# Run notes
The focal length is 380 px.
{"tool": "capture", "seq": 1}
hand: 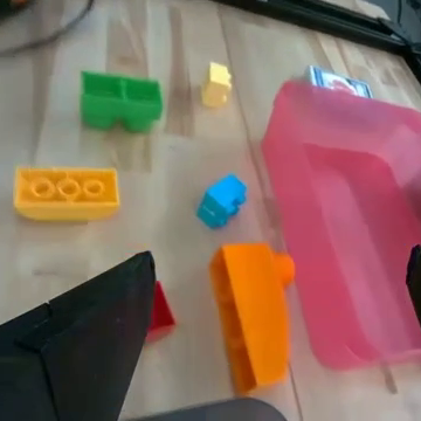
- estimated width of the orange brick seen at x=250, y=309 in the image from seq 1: 5 centimetres
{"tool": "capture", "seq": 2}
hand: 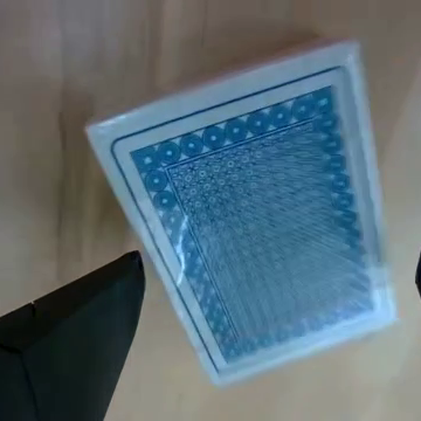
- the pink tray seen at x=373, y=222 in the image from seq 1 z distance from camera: 38 centimetres
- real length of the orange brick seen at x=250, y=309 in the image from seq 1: 9 centimetres
